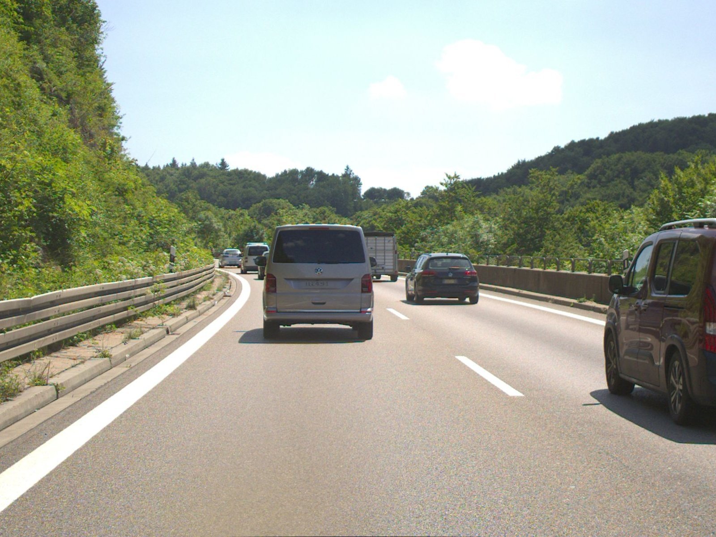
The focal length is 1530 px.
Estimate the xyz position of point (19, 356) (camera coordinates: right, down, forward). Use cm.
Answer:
(-362, 94, 1637)

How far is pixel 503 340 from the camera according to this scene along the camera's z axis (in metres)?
26.4

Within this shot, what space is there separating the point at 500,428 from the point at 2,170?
18.2 metres

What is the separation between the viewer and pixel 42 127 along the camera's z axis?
117 feet

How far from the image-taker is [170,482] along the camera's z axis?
9.93 meters

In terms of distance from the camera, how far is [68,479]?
10.1m

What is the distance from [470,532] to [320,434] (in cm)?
430

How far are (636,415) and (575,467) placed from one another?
3.65 metres

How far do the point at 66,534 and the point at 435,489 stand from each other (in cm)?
263

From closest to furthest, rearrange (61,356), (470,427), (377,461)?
1. (377,461)
2. (470,427)
3. (61,356)

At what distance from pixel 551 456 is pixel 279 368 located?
851 cm

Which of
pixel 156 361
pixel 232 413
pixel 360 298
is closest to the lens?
pixel 232 413

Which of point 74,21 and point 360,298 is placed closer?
point 360,298

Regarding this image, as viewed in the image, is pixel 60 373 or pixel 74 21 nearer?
pixel 60 373

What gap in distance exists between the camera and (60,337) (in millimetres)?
18769

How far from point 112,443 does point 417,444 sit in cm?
239

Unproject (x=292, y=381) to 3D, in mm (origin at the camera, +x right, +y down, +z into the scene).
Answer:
(-752, 1288, 17590)

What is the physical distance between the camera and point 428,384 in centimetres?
1744

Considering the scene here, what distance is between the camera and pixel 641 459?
36.8 ft

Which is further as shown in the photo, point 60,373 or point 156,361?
point 156,361

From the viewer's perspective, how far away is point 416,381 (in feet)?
58.4

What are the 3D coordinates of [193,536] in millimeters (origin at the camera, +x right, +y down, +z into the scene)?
(-865, 1404, 8082)

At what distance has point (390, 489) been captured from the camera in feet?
32.1
